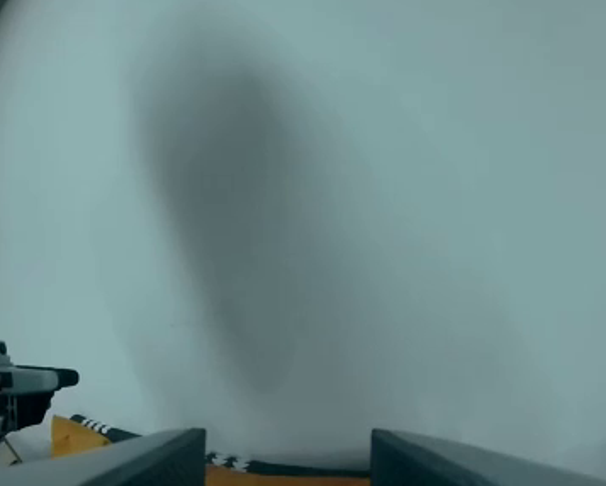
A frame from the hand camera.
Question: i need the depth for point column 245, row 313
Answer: Approx. 40.0 cm

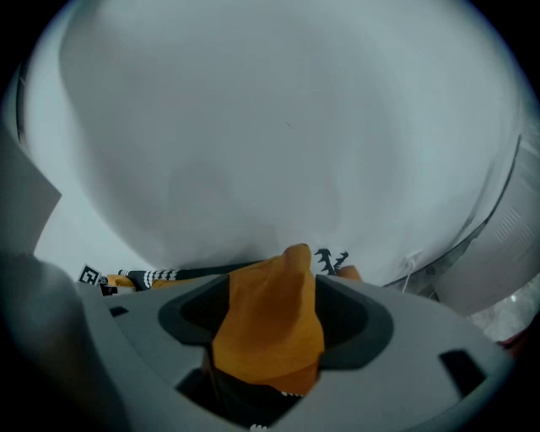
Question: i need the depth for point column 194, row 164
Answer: Approx. 15.5 cm

